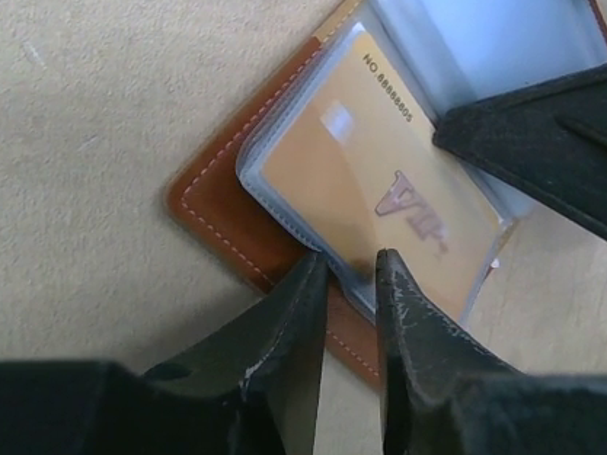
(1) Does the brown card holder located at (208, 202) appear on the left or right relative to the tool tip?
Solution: Left.
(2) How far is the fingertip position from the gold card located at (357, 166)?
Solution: 26 mm.
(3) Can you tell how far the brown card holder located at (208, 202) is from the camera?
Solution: 137 mm.
